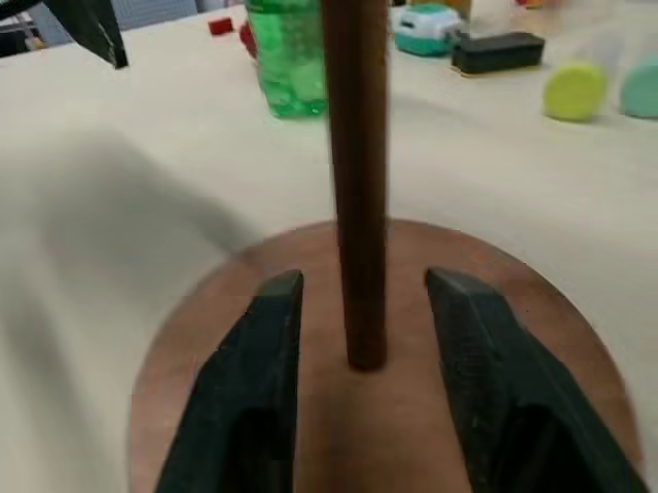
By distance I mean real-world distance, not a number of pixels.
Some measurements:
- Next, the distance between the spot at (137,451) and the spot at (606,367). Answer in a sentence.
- That's roughly 5.2 in.
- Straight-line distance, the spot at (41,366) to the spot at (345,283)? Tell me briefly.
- About 5.0 in apart.
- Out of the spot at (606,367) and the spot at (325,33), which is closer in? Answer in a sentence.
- The spot at (325,33) is closer.
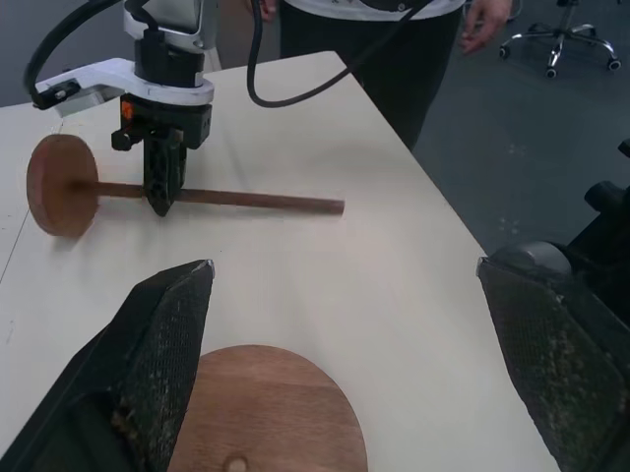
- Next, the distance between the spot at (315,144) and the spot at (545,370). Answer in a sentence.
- That's roughly 14.3 in.
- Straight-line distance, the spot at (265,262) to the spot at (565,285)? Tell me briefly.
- About 10.0 in apart.
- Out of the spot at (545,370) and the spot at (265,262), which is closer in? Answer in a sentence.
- The spot at (545,370) is closer.
